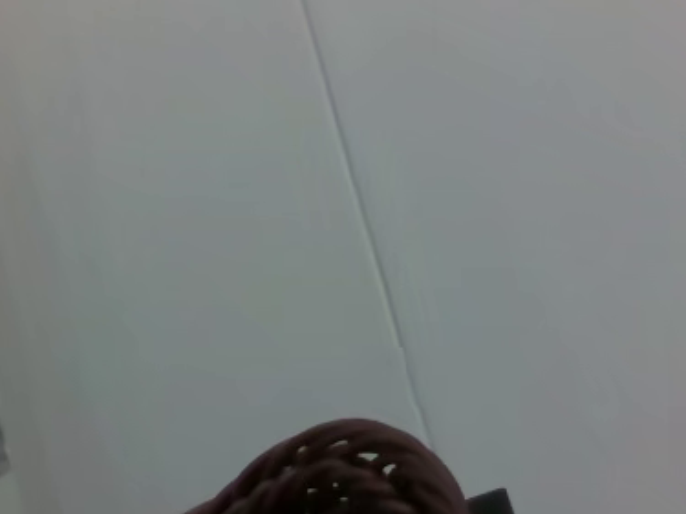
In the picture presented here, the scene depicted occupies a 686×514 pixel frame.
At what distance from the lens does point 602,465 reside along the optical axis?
0.556 m

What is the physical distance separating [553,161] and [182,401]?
0.475 metres

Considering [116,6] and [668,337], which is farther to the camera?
[116,6]

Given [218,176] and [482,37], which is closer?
[482,37]

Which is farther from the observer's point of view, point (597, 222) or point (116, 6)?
point (116, 6)

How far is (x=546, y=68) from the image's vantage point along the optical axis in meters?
0.540

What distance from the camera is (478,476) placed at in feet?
2.077

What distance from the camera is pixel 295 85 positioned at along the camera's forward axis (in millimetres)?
713

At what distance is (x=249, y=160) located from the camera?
0.773 meters

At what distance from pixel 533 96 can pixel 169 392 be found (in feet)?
1.629

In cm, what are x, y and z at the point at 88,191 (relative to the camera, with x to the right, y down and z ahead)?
(-23.4, -6.1, 101.6)

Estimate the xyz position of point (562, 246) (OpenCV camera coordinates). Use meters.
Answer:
(0.107, -0.005, 0.549)

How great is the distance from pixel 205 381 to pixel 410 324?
274 mm

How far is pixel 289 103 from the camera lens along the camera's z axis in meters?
0.722

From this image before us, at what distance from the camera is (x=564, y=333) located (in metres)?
0.561

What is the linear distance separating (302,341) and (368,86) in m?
0.191

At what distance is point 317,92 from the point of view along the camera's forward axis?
0.696 m

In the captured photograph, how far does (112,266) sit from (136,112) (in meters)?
0.159

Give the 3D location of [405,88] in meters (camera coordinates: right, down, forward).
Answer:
(0.034, -0.094, 0.627)

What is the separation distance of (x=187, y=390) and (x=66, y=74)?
32.2 centimetres

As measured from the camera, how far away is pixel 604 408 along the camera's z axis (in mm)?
548
